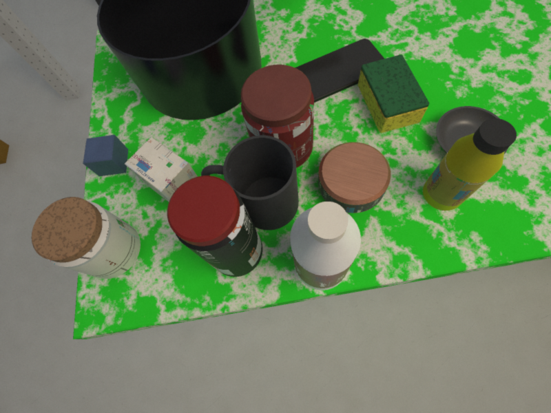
### From the camera's viewpoint, is the point at (184, 170) closer in than the point at (145, 105)?
Yes.

### From the camera's viewpoint, is the sponge at (392, 93) closer in than the bottle at (324, 245)?
No.

### From the camera's viewpoint, is the point at (180, 225) closer in than the point at (378, 131)?
Yes.

### From the camera's viewpoint, is the jar at (215, 225) closer in than the point at (113, 266)?
Yes.

